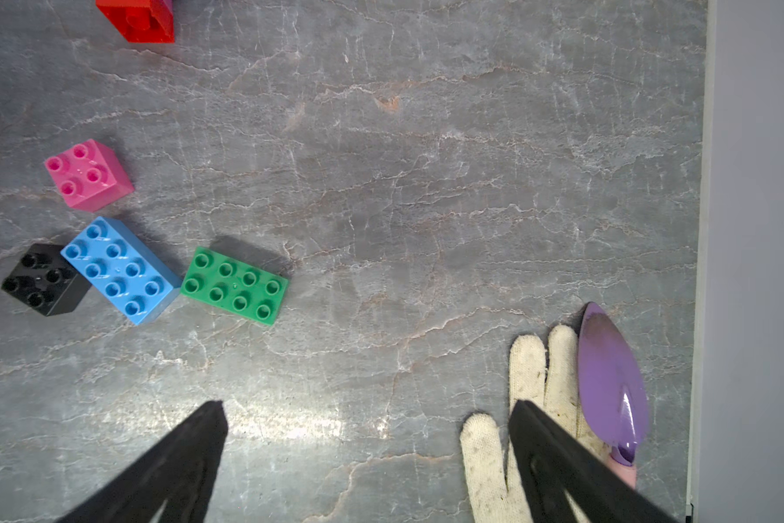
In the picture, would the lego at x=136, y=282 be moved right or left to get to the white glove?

right

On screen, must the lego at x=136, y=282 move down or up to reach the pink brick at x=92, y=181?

up

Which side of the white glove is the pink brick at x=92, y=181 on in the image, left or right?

left

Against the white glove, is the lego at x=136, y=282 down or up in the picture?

up

